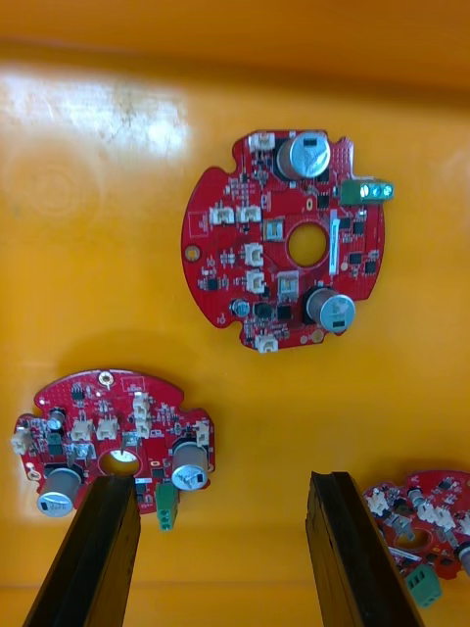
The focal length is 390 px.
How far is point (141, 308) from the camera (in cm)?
17.5
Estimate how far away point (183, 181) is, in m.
0.162
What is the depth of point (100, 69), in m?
0.149
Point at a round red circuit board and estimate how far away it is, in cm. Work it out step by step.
Position in the image: (235, 242)
Edges: (283, 130), (283, 347)
Size in the image = 347 - 130 = 217 px
Actual size ≈ 9.1 cm
Distance = focal length · actual size / size in the image = 390 · 9.1 / 217 = 16.4 cm
